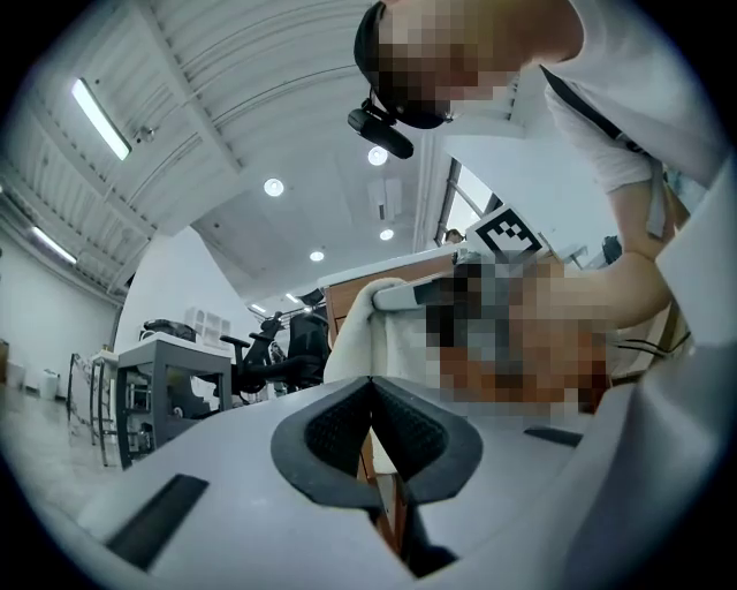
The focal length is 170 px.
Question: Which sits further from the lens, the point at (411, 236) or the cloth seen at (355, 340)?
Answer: point at (411, 236)

